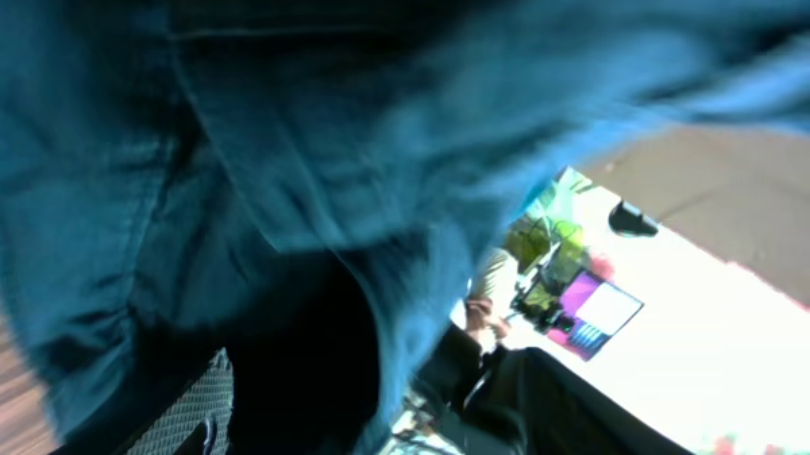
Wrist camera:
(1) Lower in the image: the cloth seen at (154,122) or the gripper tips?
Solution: the gripper tips
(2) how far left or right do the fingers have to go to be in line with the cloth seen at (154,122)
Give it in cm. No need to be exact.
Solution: left by 5 cm
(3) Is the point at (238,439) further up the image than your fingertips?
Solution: no
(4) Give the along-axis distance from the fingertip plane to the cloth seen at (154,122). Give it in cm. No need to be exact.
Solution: 3 cm
